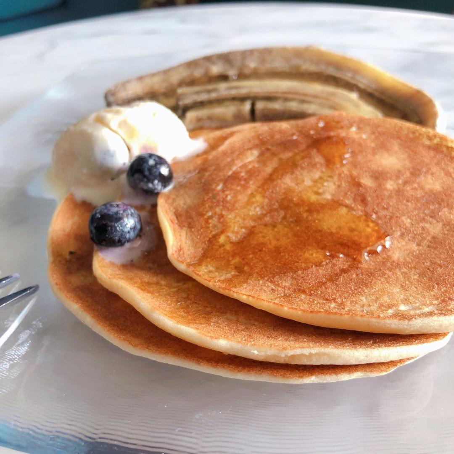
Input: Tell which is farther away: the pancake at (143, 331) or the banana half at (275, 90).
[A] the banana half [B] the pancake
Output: A
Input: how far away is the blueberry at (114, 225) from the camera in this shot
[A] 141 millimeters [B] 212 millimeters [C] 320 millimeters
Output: B
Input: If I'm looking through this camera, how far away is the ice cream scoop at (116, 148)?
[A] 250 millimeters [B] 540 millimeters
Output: A
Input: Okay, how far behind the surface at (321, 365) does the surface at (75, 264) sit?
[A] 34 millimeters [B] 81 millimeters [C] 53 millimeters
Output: A
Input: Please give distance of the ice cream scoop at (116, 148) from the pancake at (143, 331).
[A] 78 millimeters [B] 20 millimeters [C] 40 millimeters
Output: A
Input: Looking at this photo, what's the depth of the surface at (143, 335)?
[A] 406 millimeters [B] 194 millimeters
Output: B
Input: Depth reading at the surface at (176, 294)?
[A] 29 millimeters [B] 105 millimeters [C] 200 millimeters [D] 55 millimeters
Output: C
